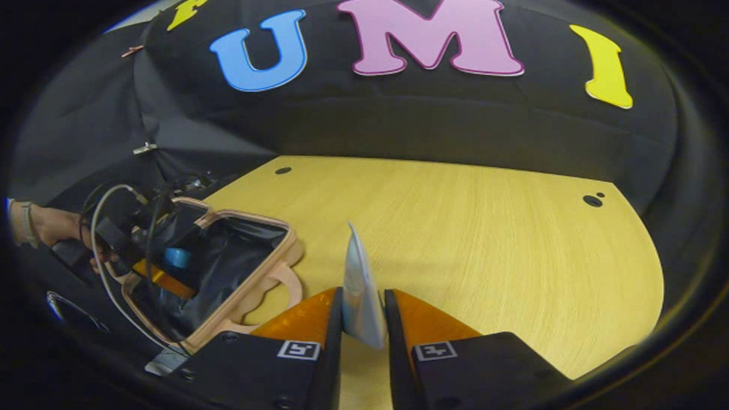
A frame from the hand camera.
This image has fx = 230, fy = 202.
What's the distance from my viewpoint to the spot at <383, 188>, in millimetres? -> Somewhere near 521mm.
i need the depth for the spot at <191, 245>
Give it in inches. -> Looks like 12.4in.
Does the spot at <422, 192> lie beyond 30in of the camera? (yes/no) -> No.
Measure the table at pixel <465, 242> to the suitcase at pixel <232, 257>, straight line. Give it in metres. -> ~0.398m
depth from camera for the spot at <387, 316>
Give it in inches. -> Close to 4.1in.
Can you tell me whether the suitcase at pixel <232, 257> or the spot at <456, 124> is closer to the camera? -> The suitcase at pixel <232, 257> sits closer.
